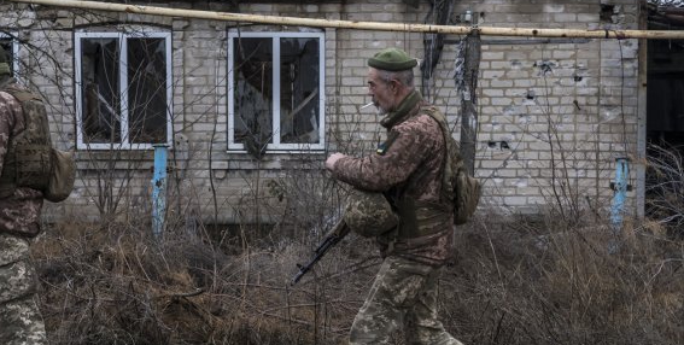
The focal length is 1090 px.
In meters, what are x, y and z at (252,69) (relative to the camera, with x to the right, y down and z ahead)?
(-1.02, -1.18, 12.44)

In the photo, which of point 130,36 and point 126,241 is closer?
point 126,241

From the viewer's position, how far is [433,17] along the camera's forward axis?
11985mm

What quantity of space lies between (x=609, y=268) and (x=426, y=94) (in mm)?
5533

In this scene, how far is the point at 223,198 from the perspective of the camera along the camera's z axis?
10900mm

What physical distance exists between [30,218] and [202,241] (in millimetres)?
2093

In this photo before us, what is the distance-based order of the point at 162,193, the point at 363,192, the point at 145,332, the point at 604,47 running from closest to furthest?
the point at 363,192, the point at 145,332, the point at 162,193, the point at 604,47

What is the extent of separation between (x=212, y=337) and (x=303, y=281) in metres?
0.70

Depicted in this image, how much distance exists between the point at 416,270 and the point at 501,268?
184cm

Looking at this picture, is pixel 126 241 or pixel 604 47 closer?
pixel 126 241

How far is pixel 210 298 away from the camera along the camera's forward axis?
19.7ft

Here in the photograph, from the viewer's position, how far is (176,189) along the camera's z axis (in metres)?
7.64

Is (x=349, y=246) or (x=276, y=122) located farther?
(x=276, y=122)

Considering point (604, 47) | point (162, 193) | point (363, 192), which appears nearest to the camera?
point (363, 192)

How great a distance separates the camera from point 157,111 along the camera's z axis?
12320 mm

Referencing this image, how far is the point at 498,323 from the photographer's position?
5849mm

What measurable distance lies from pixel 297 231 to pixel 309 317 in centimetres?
165

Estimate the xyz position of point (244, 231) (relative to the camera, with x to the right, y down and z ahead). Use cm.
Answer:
(-71, 42, 787)

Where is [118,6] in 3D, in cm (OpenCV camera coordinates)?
(-171, -127, 837)

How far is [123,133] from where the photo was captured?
28.1ft

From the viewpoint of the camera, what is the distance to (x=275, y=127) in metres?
12.3

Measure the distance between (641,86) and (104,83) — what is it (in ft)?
19.9

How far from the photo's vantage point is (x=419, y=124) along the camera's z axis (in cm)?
480
